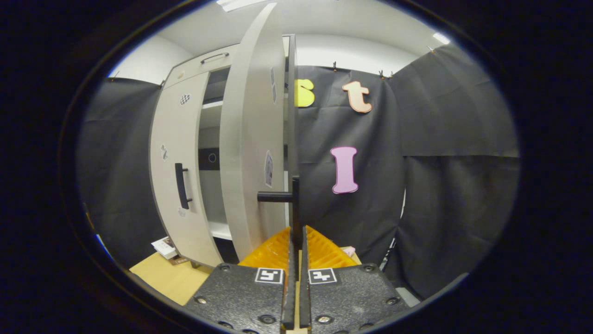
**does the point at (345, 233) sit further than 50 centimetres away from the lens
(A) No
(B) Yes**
B

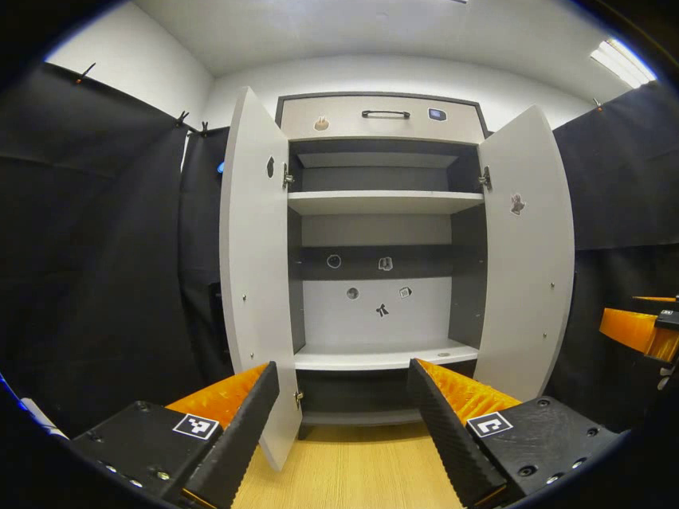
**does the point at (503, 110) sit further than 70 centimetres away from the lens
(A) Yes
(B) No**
A

